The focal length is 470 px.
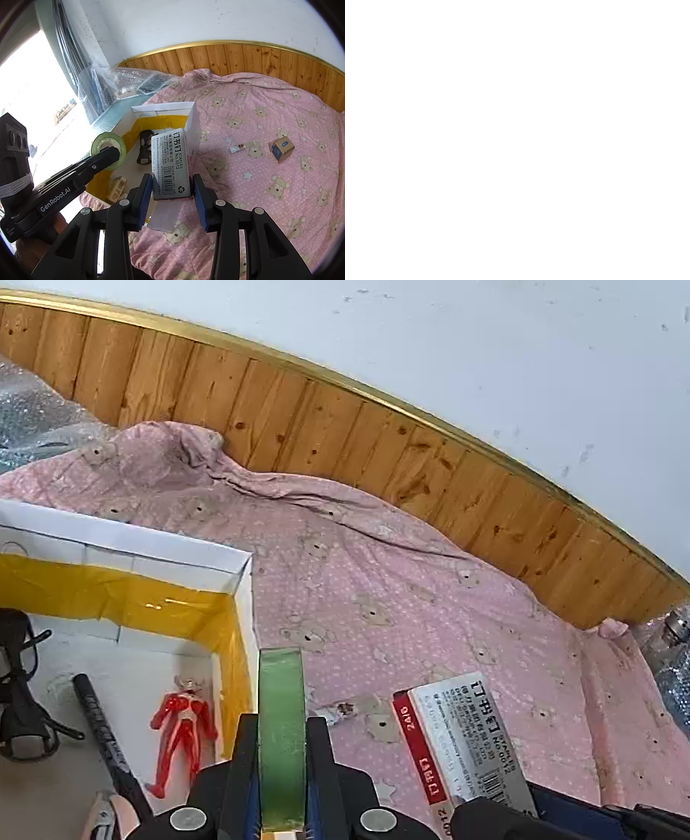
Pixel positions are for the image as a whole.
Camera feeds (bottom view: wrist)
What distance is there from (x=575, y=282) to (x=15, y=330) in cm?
93.0

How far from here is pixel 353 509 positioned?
2.476 feet

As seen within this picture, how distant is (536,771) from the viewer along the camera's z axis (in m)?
0.476

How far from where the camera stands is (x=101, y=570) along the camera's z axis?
1.077 feet

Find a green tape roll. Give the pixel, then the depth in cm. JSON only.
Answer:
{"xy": [281, 732], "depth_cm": 9.3}

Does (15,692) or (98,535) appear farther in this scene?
(98,535)

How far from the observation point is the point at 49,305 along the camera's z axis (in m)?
0.565

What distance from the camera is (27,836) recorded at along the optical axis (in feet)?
0.660

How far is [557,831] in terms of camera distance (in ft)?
0.360

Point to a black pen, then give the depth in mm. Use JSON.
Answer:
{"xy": [103, 732], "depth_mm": 282}

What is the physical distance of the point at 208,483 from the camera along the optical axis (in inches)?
26.90

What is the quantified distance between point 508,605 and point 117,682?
2.149ft

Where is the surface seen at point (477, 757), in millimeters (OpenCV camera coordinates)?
(48, 68, 149)

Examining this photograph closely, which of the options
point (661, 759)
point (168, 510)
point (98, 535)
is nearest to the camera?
point (98, 535)

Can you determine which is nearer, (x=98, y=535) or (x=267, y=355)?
(x=98, y=535)

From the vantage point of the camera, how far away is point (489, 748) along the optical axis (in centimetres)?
15.3

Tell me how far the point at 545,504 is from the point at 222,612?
2.097 ft

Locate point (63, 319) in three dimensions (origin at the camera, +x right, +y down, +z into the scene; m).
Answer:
(-0.435, -0.410, 0.582)

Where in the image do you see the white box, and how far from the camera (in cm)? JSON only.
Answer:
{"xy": [122, 543], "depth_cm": 32.1}

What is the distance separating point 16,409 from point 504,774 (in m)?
0.725
